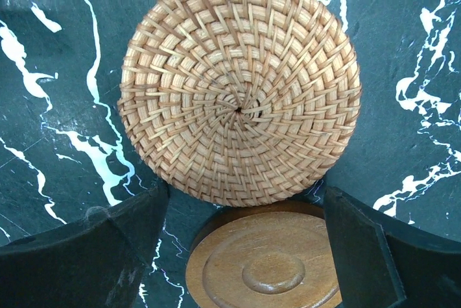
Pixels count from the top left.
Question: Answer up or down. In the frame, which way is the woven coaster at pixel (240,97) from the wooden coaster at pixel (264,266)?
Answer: up

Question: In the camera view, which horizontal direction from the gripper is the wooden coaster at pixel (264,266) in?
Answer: right

